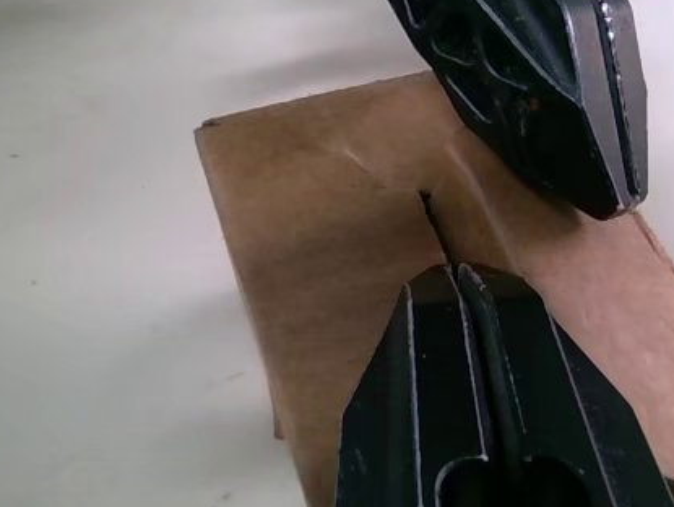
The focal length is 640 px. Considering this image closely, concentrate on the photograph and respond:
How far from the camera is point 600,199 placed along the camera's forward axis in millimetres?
90

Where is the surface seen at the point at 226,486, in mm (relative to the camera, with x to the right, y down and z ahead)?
(-22, 47, 129)

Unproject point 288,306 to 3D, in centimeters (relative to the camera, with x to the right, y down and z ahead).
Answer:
(-0.8, 0.8, 10.2)

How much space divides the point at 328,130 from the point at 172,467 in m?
0.074

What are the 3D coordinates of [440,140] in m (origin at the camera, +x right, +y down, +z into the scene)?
(0.020, -0.021, 0.121)

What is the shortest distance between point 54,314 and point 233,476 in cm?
5.7

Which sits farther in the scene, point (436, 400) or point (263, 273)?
point (263, 273)

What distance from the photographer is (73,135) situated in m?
0.177

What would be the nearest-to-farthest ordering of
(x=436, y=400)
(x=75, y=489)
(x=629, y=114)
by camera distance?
(x=436, y=400), (x=629, y=114), (x=75, y=489)

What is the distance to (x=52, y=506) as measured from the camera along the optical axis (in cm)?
12.8

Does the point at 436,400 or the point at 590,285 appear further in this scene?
the point at 590,285

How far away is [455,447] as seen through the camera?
0.196 feet

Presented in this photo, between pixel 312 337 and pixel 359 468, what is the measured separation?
39mm

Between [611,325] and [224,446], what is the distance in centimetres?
8.1

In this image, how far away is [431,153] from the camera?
11.9 centimetres

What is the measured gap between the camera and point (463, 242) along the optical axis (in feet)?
0.362

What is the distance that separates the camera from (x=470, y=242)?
110 mm

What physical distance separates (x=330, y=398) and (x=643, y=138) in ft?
0.199

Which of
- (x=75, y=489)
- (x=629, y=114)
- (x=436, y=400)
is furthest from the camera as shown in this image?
(x=75, y=489)

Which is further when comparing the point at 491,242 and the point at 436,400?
the point at 491,242

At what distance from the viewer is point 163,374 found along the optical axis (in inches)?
5.57

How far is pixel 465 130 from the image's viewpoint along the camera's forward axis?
121mm
